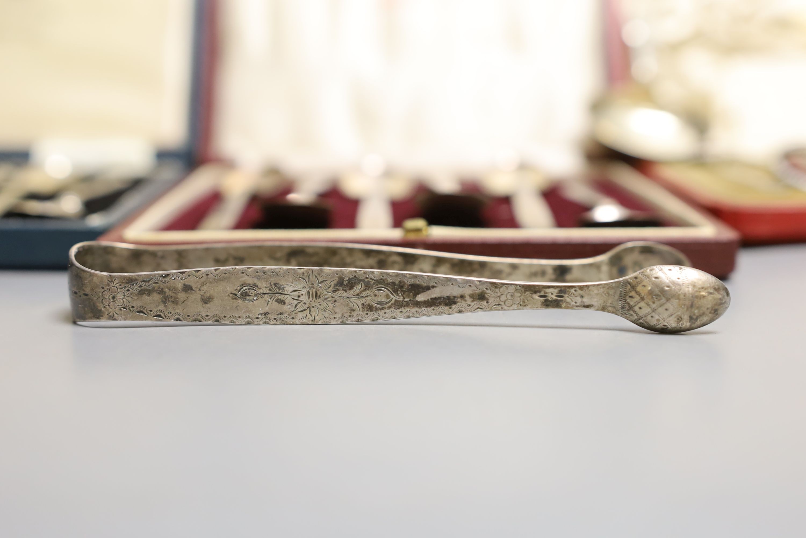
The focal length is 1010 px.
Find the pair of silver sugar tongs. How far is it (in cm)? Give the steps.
Position in the image: (379, 285)
Opposite edges: (69, 280), (727, 289)
Size in the image = sqrt((727 - 69)^2 + (289 - 280)^2) = 658 px
True size ≈ 13.8 cm
Distance from the camera = focal length * true size / size in the image = 1010 * 13.8 / 658 = 21.2 cm
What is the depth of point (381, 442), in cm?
17.2
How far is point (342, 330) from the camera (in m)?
0.215
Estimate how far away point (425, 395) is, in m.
0.187
